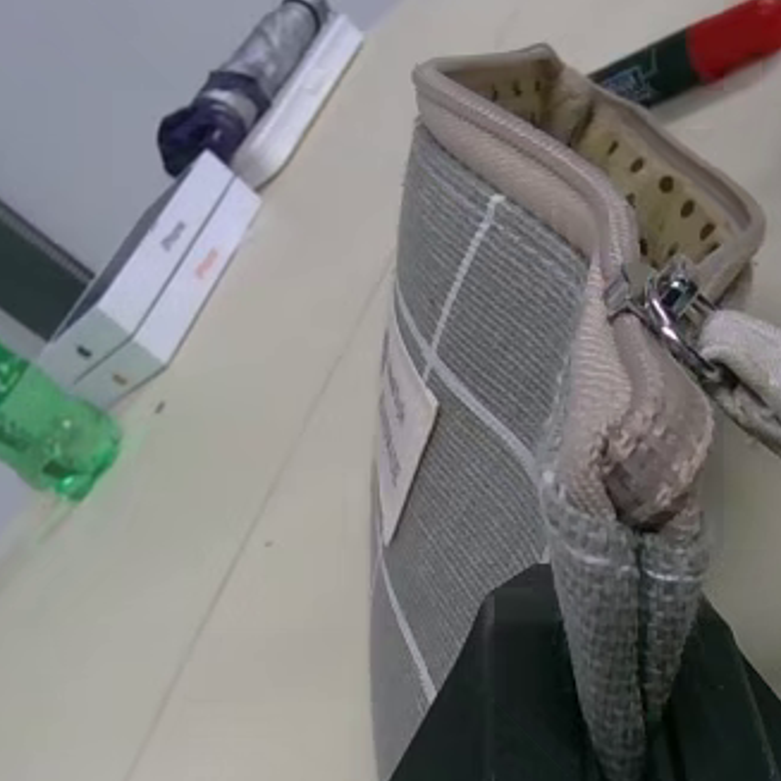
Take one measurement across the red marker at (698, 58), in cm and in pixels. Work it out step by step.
Real span: about 1.9 cm
Endpoints: (685, 30), (710, 84)
Apparent span = sqrt((710 - 685)^2 + (84 - 30)^2) = 60 px
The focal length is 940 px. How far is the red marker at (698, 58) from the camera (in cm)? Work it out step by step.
Distance = focal length * real span / apparent span = 940 * 1.9 / 60 = 29.8 cm
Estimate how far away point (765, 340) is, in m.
0.082
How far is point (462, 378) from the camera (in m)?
0.146
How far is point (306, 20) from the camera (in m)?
0.749
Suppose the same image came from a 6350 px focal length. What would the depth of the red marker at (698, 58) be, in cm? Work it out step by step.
Distance = focal length * real span / apparent span = 6350 * 1.9 / 60 = 201.1 cm
